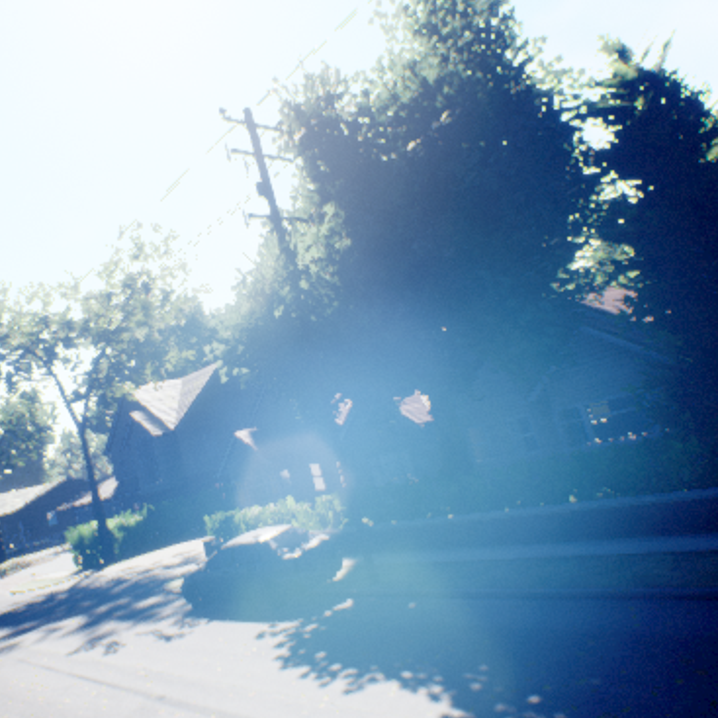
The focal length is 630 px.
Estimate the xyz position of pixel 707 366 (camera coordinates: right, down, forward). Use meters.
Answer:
(7.42, 0.18, 15.10)

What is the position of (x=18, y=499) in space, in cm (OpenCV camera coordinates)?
(-3740, 1546, 6340)

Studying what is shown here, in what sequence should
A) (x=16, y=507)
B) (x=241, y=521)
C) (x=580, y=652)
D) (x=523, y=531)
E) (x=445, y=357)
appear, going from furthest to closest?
(x=16, y=507), (x=241, y=521), (x=445, y=357), (x=523, y=531), (x=580, y=652)

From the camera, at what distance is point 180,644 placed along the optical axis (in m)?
13.3

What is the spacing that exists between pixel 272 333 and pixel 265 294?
127cm

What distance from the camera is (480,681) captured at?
8.51 meters

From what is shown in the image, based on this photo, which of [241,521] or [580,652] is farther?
[241,521]

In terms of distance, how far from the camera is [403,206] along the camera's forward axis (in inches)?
553

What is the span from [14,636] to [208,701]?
12.4m

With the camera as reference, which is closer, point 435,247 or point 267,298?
point 435,247

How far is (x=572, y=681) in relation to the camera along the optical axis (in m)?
8.04

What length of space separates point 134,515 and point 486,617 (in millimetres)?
29067

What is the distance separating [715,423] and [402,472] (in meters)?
16.0

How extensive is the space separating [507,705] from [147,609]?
44.1ft

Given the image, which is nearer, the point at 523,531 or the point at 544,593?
the point at 544,593

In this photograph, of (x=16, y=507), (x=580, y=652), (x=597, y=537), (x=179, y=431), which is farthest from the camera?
(x=16, y=507)

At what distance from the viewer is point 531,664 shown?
28.7 ft

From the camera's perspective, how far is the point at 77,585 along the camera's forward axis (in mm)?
26038

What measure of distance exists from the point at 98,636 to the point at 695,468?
14552 millimetres

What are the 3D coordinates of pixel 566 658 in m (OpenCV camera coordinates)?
(2.64, 3.95, 8.75)

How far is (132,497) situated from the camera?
4689 cm

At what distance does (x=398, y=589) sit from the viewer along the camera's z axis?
1357cm

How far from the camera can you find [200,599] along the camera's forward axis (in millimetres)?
16348
